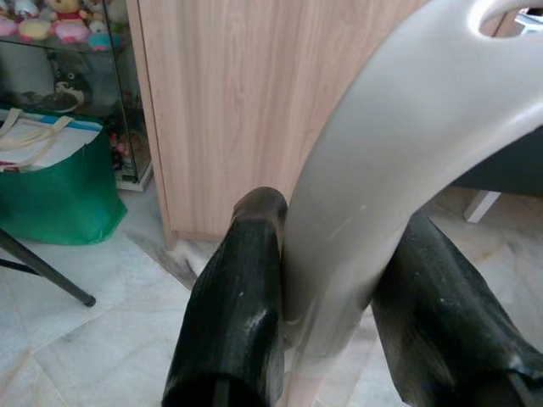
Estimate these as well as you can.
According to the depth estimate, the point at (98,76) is 946 millimeters from the camera.
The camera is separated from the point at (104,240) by 930 millimeters.
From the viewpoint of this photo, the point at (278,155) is 716 millimeters away.
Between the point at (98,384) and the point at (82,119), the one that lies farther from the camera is the point at (82,119).
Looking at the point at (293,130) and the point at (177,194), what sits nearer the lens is the point at (293,130).
